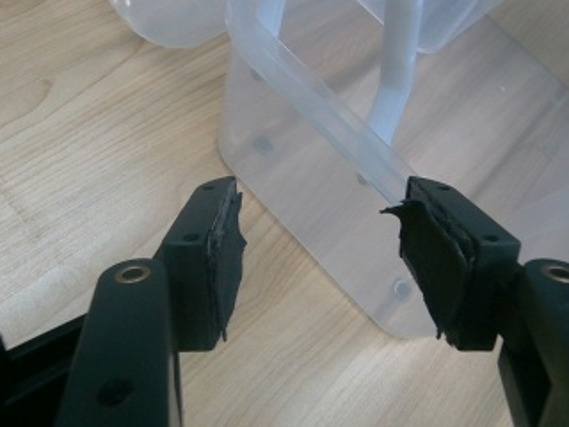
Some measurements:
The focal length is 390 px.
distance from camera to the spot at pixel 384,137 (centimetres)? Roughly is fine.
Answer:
13 centimetres
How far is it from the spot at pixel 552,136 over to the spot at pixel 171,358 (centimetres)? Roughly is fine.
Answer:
36 centimetres
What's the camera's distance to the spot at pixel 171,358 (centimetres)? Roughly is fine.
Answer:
6 centimetres
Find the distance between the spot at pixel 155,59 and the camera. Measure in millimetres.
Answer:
244 millimetres
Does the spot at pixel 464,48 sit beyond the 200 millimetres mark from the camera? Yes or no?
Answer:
yes
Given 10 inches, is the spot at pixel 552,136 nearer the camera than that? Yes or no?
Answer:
no
